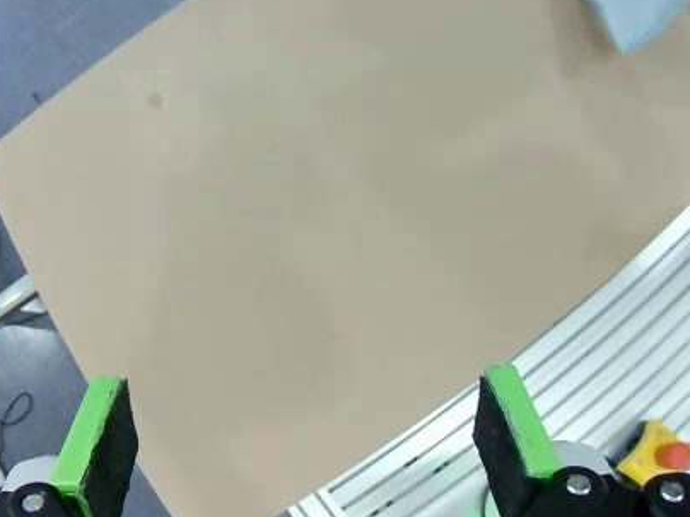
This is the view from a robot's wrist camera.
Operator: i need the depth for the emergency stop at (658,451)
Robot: Measured from the camera, the emergency stop at (658,451) is 0.706 meters away.
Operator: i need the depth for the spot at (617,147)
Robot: Measured from the camera, the spot at (617,147) is 0.688 meters away.
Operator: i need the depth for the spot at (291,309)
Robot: Measured from the camera, the spot at (291,309) is 0.689 meters away.
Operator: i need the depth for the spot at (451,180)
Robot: Measured from the camera, the spot at (451,180) is 0.697 meters away.
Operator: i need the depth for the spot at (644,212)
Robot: Measured from the camera, the spot at (644,212) is 0.675 meters away.
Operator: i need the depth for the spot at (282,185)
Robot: Measured from the camera, the spot at (282,185) is 0.709 meters away.
